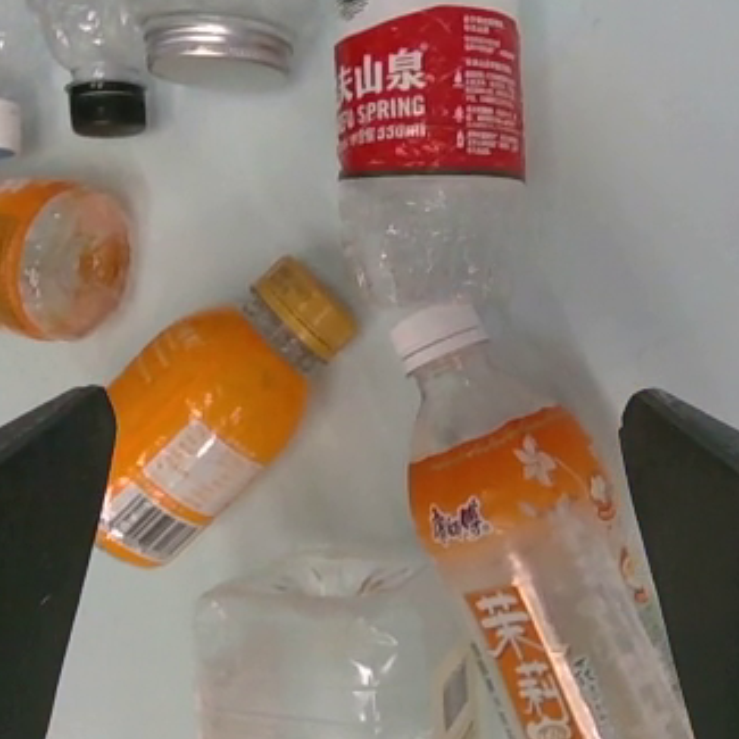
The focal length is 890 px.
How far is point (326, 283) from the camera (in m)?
0.35
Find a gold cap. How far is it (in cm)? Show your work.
Position in the image: (287, 289)
Opposite edges: (271, 271), (345, 345)
Apparent size = sqrt((345 - 271)^2 + (345 - 271)^2) = 105 px
Physical size: about 3.7 cm
Distance from the camera = focal length * physical size / apparent size = 890 * 3.7 / 105 = 31.4 cm
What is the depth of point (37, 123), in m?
0.40
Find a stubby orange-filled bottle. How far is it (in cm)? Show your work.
Position in the image: (212, 399)
Opposite edges: (144, 348), (263, 467)
Apparent size = sqrt((263 - 144)^2 + (467 - 348)^2) = 168 px
Physical size: about 5.9 cm
Distance from the camera = focal length * physical size / apparent size = 890 * 5.9 / 168 = 31.3 cm
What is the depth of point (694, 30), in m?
0.30
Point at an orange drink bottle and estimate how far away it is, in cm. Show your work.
Position in the image: (515, 501)
Opposite edges: (467, 623), (629, 551)
Apparent size = sqrt((629 - 467)^2 + (623 - 551)^2) = 177 px
Physical size: about 5.3 cm
Distance from the camera = focal length * physical size / apparent size = 890 * 5.3 / 177 = 26.6 cm
